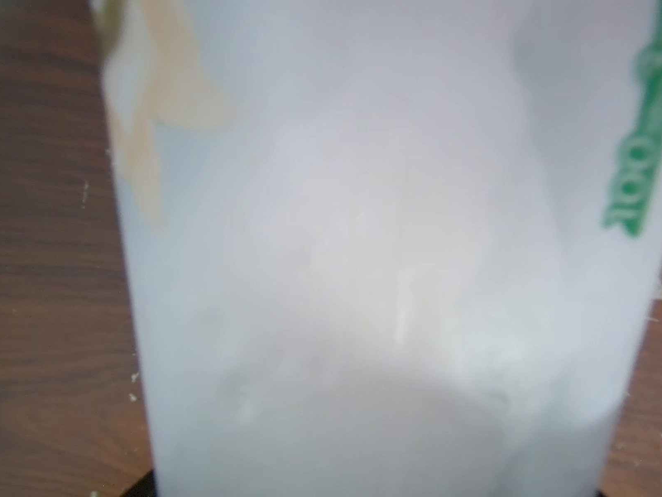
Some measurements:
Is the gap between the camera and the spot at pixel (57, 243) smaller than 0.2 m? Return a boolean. true
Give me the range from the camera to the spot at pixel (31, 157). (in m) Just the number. 0.101
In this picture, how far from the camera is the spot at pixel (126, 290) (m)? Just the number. 0.103
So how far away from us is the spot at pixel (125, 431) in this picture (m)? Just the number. 0.111
